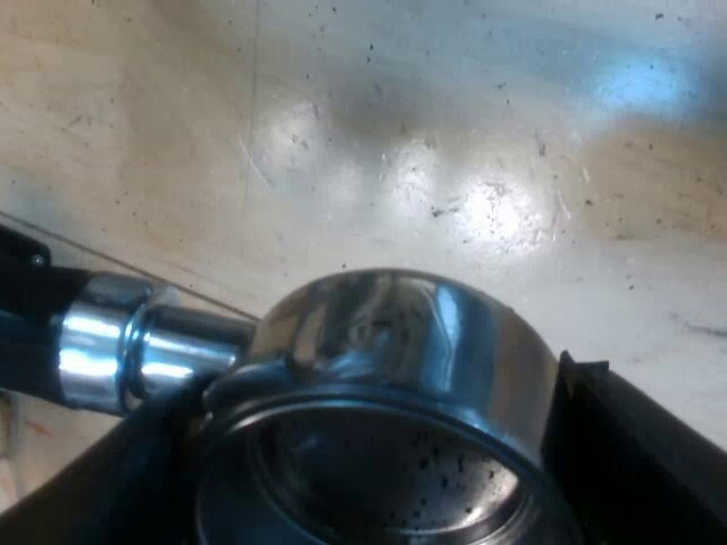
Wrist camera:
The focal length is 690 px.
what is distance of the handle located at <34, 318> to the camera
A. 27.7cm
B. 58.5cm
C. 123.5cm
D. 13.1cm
D. 13.1cm

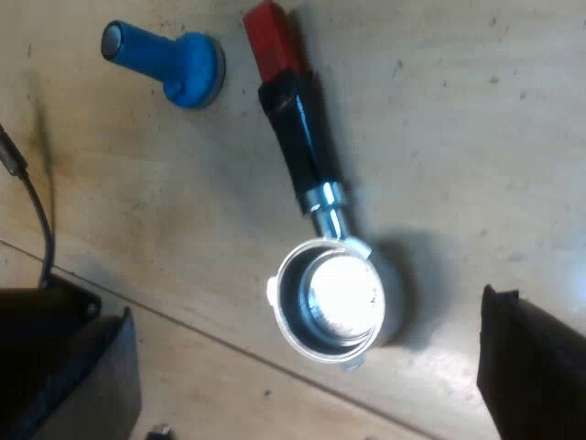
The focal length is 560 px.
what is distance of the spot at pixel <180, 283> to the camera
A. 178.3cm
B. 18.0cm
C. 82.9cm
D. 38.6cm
D. 38.6cm

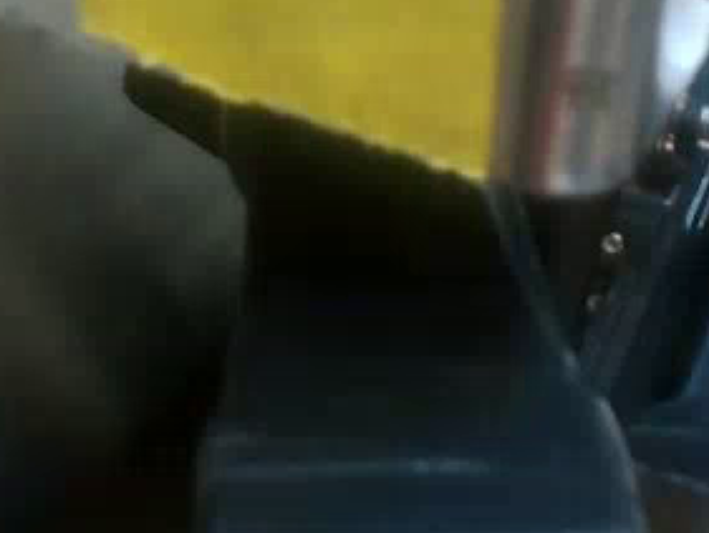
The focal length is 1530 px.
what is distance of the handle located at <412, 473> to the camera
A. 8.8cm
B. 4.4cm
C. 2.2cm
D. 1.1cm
A. 8.8cm

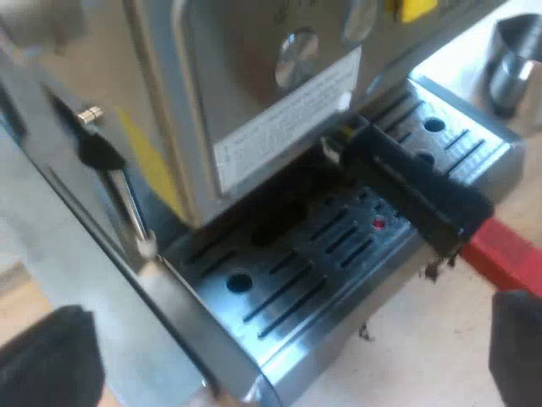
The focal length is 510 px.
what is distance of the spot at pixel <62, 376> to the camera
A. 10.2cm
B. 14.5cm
A. 10.2cm

